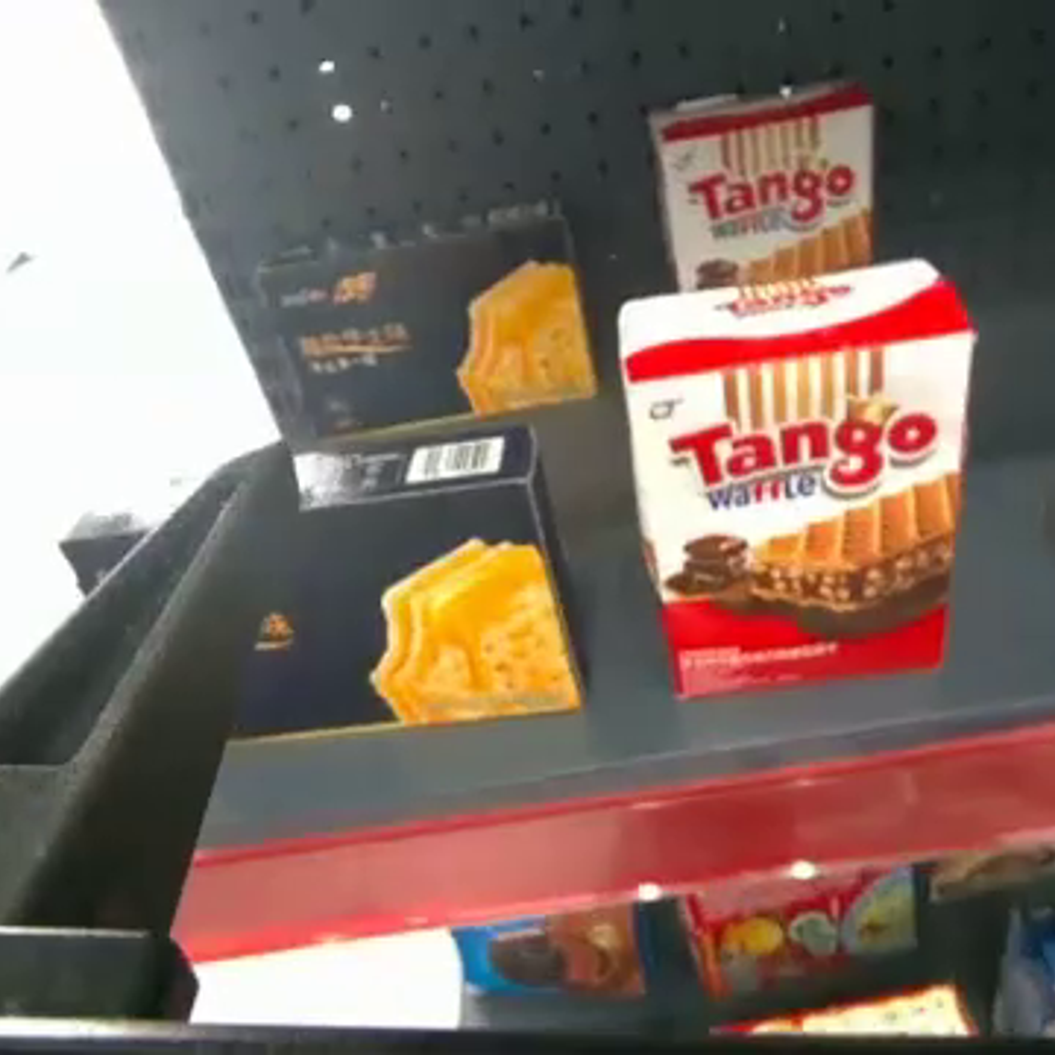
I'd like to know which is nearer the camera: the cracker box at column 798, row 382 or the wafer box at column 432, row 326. The cracker box.
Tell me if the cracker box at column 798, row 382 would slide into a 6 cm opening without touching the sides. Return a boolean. False
